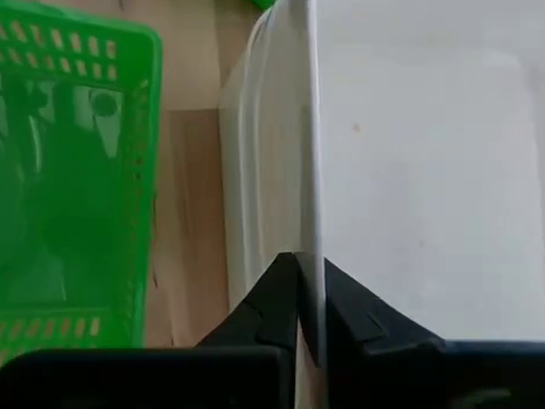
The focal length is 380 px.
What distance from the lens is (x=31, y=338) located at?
0.186 m

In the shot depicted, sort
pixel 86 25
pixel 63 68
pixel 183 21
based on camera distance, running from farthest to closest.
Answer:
1. pixel 183 21
2. pixel 63 68
3. pixel 86 25

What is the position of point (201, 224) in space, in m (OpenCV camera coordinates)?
(-0.043, 0.012, 0.226)

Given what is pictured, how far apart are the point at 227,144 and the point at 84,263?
101 millimetres

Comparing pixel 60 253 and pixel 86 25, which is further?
pixel 60 253

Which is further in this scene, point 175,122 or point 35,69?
point 175,122

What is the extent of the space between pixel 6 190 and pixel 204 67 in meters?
0.124

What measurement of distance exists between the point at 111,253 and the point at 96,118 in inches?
2.88

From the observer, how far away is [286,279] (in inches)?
3.36

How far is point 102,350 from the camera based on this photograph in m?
0.035

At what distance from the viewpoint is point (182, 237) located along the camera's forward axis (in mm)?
222

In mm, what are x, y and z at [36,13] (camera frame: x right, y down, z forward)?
(-89, -72, 139)

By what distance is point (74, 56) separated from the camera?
171mm

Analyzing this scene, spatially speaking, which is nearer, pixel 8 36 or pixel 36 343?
pixel 8 36

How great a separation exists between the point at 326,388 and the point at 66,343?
16.6cm

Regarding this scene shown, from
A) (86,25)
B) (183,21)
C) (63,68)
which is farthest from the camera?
(183,21)

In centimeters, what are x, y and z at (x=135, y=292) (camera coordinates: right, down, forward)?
(-6.0, 3.8, 16.5)

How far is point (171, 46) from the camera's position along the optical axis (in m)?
0.214

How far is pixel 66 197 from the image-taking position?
197 mm

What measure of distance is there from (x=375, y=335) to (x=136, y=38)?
0.149 m

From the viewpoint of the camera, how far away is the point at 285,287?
0.081 meters

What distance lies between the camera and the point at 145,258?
0.532ft

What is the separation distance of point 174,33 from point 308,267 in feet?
0.597
